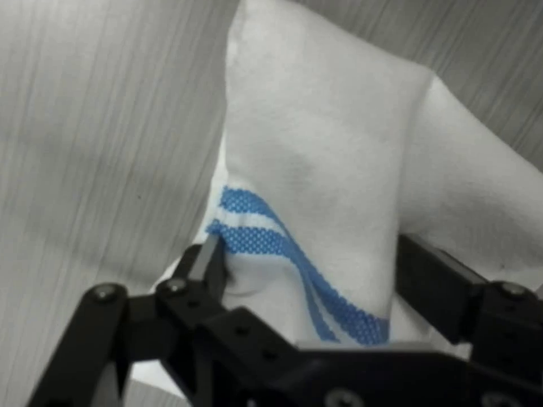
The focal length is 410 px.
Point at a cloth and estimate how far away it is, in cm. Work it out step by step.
Position in the image: (362, 161)
Opposite edges: (310, 341), (439, 80)
Apparent size = sqrt((439 - 310)^2 + (341 - 80)^2) = 291 px
Actual size ≈ 9.8 cm
Depth = focal length * actual size / apparent size = 410 * 9.8 / 291 = 13.8 cm
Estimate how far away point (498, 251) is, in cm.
14.2
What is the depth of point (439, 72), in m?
0.140
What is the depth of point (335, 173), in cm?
13.7
